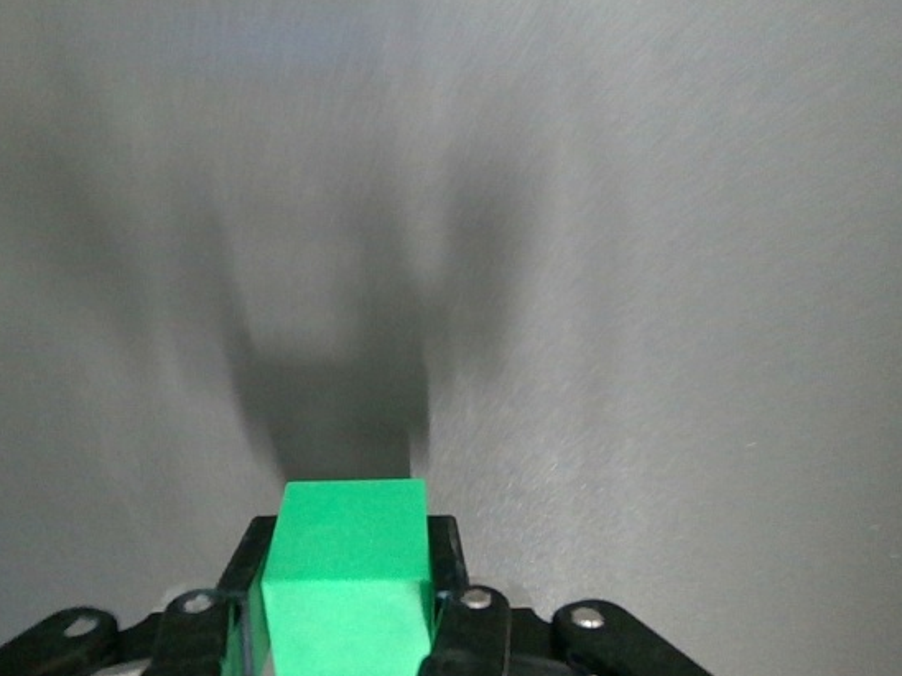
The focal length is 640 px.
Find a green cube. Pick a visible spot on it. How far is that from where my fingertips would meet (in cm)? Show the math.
Where the fingertips would meet: at (355, 580), depth ≈ 16.4 cm
Green cube: at (348, 594), depth ≈ 12.9 cm
Ahead = object depth − fingertip depth = 12.9 − 16.4 = -3.5 cm
Right of the fingertips ≈ 0.1 cm
Down from the fingertips ≈ -1.1 cm
Straight-line distance = √(ahead² + right² + down²) = √((-3.5)² + 0.1² + (-1.1)²) = 3.7 cm
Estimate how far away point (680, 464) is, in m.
0.173
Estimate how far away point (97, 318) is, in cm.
17.0
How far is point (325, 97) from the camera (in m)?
0.149
